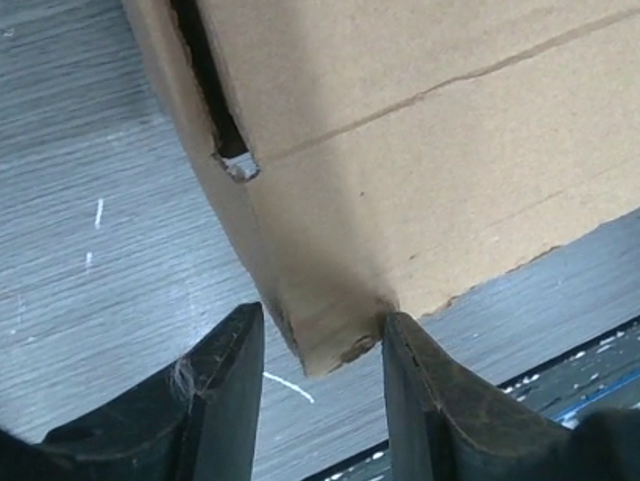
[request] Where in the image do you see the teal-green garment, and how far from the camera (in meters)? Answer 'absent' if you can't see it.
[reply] absent
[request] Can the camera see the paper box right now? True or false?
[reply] true
